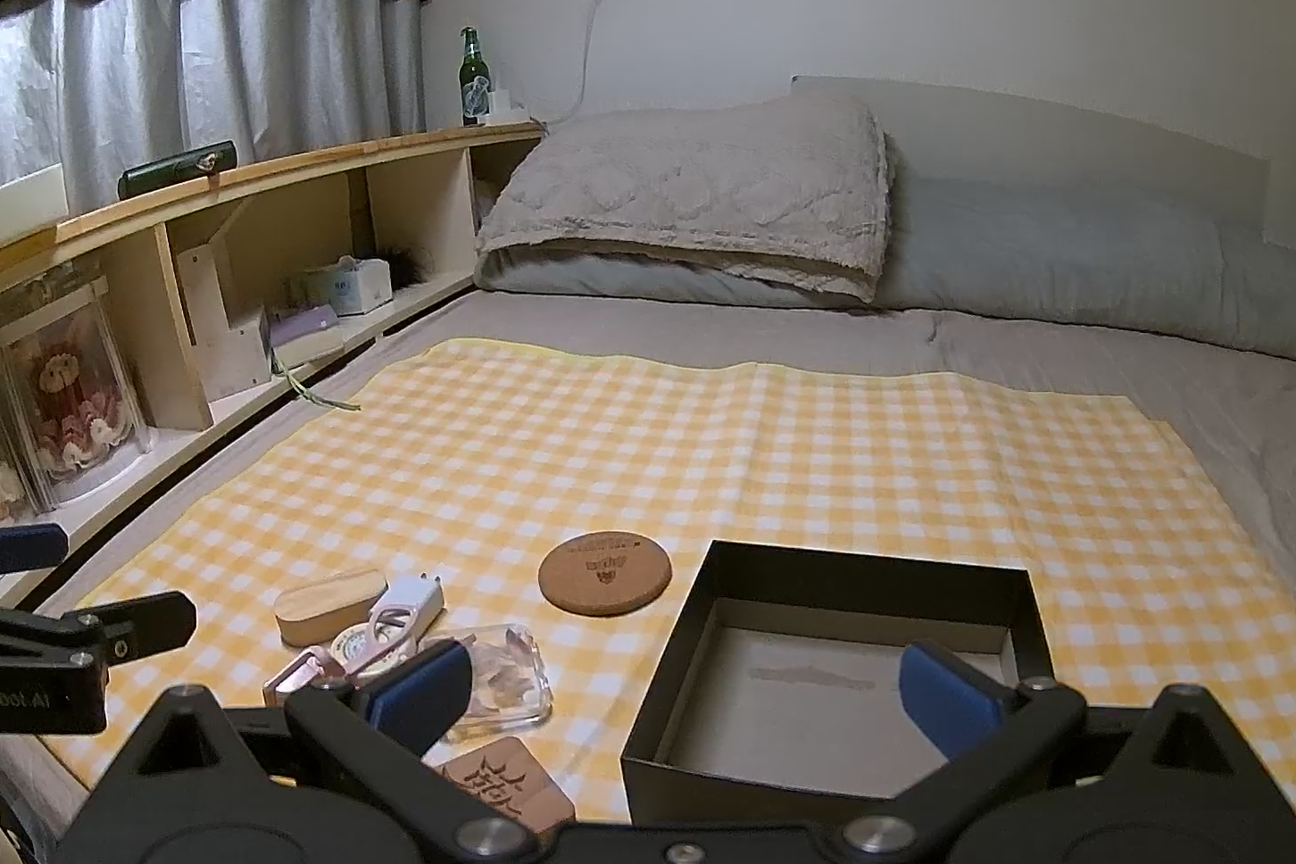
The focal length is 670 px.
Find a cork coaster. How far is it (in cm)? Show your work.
Position in the image: (599, 576)
Opposite edges: (538, 573), (671, 573)
Span in pixels = 671 − 538 = 133 px
Actual span ≈ 10.0 cm
Depth = focal length × actual span / span in pixels = 670 × 10.0 / 133 = 50.4 cm
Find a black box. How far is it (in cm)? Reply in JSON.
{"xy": [773, 712], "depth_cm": 36.6}
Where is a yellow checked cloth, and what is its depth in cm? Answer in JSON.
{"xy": [480, 454], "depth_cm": 65.3}
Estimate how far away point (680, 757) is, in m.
0.340
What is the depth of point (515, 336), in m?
0.948
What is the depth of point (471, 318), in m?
1.024
